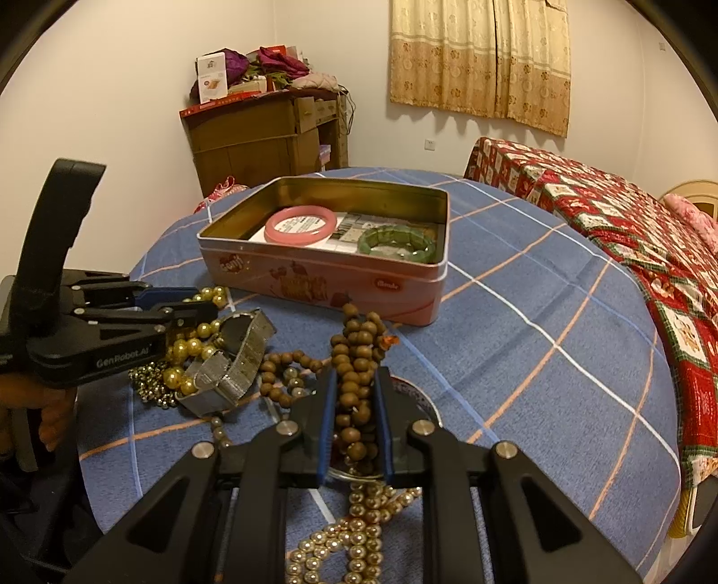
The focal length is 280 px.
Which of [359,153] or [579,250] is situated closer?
[579,250]

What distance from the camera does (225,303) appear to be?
208mm

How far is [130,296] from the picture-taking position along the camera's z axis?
15.9 centimetres

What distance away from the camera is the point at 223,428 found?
0.131 metres

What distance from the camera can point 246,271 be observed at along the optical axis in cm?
20.2

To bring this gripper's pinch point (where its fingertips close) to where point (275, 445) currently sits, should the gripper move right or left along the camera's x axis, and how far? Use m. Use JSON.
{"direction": "left", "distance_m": 0.021}

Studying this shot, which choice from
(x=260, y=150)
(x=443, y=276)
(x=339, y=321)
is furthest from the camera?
(x=260, y=150)

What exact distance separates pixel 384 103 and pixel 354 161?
0.591m

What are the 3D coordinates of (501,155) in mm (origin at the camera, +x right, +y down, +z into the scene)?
(579, -579, 824)

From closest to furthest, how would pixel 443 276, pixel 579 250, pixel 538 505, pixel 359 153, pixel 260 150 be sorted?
pixel 538 505 → pixel 443 276 → pixel 579 250 → pixel 260 150 → pixel 359 153

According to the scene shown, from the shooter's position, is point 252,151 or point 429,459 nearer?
point 429,459

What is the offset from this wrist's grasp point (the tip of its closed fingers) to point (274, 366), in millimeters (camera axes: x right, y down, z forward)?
(-44, -2, 21)

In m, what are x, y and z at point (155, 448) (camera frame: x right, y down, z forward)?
(-0.113, 0.082, 0.113)

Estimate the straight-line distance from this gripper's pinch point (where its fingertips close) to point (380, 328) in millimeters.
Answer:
30

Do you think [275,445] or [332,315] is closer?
[275,445]

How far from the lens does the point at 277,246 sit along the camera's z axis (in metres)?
0.177

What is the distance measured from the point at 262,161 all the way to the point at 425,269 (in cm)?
123.0

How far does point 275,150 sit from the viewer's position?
105.6 cm

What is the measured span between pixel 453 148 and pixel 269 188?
2187mm

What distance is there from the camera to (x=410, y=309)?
176mm

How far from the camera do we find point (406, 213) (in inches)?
11.32

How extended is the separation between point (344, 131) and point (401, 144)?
19.33 inches

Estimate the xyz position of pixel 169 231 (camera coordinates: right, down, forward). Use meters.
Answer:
(-0.245, -0.101, 0.305)

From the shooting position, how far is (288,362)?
0.494 feet

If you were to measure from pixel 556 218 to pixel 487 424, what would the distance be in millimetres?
348

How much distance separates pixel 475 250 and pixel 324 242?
151mm

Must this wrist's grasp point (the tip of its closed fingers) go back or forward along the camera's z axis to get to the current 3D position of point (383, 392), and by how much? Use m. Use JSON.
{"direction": "back", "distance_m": 0.037}
